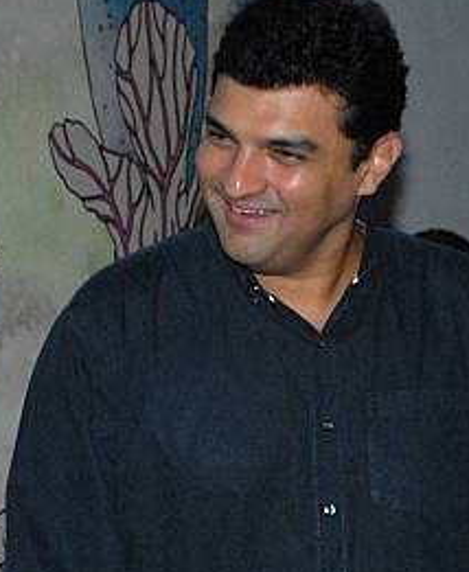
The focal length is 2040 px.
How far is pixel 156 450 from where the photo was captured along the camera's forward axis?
2207 millimetres

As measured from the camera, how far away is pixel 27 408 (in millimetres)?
2272

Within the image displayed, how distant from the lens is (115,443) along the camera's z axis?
2.24 m

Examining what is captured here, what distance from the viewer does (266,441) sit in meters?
2.21

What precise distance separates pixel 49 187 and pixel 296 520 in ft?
4.26

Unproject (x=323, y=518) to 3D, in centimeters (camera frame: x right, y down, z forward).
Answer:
(10, 25, 219)

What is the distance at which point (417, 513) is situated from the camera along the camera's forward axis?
2218mm

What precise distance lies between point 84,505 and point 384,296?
0.42m

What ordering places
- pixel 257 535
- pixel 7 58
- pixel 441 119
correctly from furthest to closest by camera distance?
pixel 441 119 > pixel 7 58 > pixel 257 535

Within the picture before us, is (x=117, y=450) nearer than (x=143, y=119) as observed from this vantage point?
Yes

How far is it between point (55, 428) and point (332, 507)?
0.31 m

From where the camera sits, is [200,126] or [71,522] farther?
[200,126]

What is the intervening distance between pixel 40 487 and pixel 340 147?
507 millimetres

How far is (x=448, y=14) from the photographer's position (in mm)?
4582

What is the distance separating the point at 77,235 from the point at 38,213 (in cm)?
10

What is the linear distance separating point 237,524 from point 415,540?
0.20 metres

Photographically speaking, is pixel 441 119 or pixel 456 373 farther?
pixel 441 119

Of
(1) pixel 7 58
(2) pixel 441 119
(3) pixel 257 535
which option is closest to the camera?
(3) pixel 257 535

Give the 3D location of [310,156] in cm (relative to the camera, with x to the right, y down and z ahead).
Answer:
(8, -14, 227)

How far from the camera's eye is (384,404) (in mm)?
2247

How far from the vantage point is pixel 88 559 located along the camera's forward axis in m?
2.21

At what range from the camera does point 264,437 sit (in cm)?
221

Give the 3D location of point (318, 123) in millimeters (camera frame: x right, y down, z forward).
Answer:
(94, -179, 2290)
